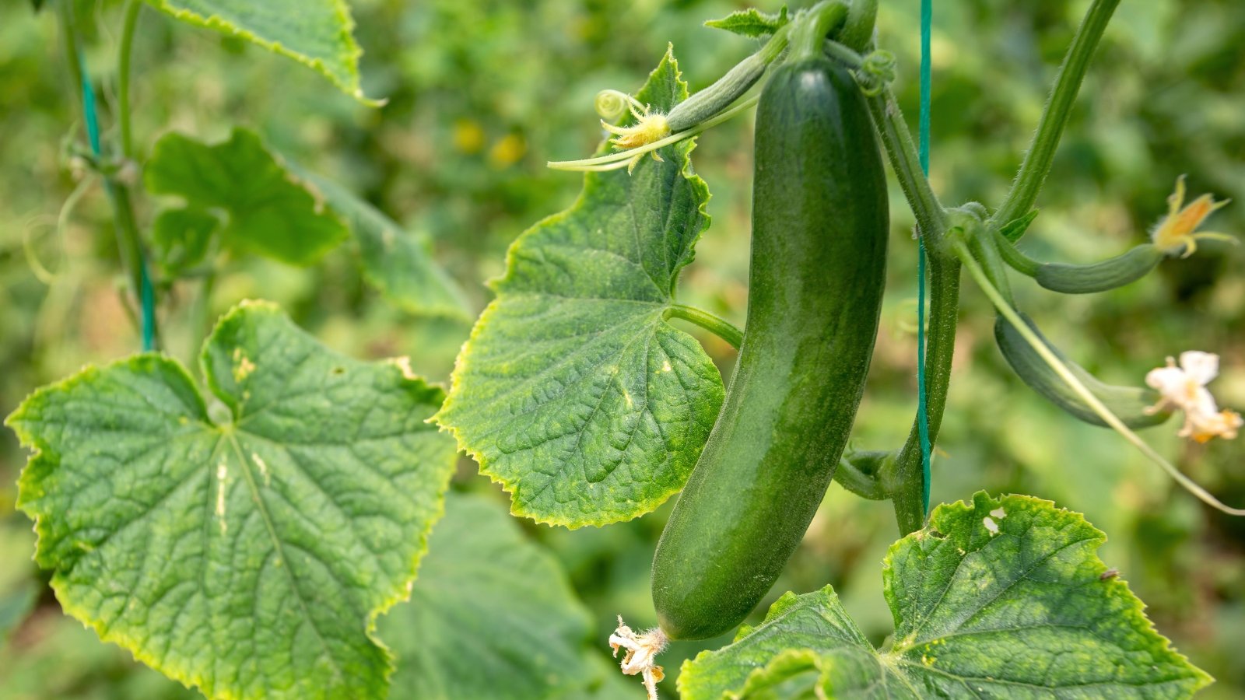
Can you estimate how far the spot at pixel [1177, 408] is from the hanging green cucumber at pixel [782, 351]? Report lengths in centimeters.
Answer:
Roughly 9.9cm.
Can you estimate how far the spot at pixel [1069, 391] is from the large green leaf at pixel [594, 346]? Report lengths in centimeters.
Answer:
Roughly 14.3cm.
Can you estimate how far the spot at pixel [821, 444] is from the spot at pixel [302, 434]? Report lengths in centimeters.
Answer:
Roughly 21.6cm.
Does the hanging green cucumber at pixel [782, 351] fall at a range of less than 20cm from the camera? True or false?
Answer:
False
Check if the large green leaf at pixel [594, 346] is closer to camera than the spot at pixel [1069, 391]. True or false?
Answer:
False
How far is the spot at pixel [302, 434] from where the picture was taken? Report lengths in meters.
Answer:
Close to 0.520m.
